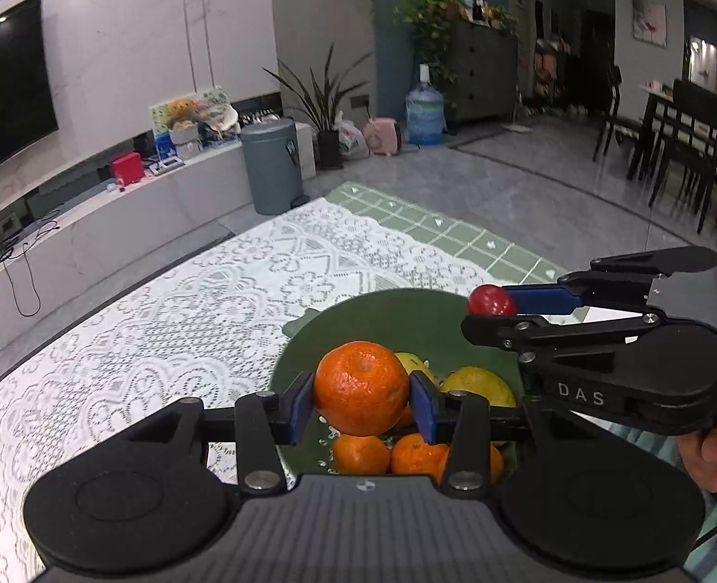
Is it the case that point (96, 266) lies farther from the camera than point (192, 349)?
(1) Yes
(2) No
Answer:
(1) Yes
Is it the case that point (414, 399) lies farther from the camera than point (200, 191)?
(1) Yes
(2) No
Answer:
(2) No
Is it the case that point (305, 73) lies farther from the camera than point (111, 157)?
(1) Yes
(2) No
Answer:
(1) Yes
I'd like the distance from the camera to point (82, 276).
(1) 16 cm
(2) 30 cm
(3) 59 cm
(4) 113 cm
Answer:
(4) 113 cm
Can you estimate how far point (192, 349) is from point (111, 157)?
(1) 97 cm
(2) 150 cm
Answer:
(2) 150 cm
